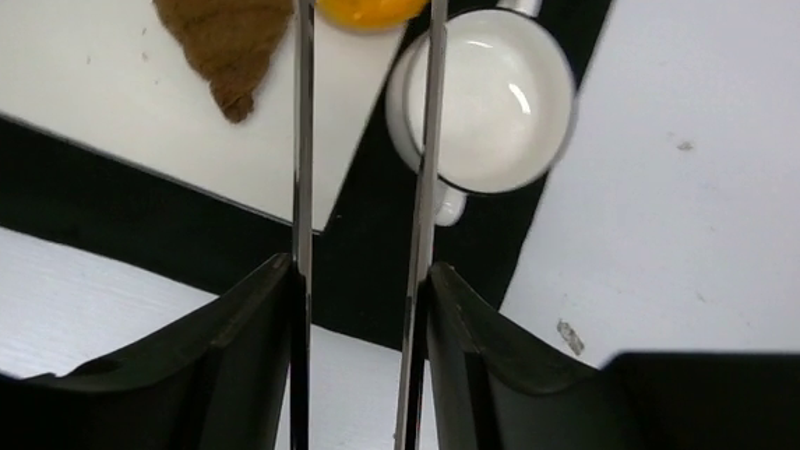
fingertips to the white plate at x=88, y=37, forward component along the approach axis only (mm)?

Around 185 millimeters.

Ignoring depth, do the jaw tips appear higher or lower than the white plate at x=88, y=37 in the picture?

Lower.

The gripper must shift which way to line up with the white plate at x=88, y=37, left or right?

Left.

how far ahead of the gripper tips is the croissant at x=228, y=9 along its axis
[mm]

Around 173 millimeters.

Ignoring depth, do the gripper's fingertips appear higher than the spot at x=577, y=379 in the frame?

Yes.

